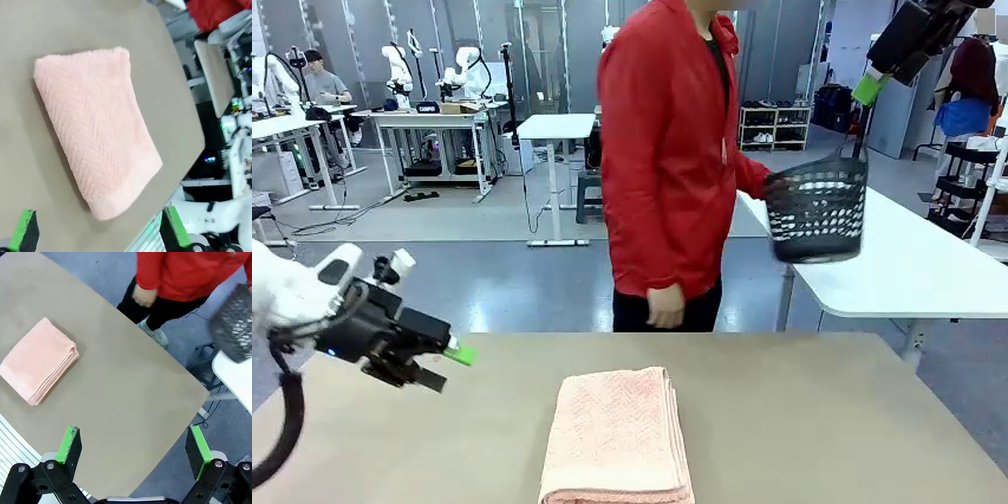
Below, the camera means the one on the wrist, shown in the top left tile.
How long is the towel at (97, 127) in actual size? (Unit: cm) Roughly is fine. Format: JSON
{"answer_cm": 26}
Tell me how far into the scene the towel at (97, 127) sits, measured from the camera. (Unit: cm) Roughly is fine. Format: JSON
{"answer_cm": 34}
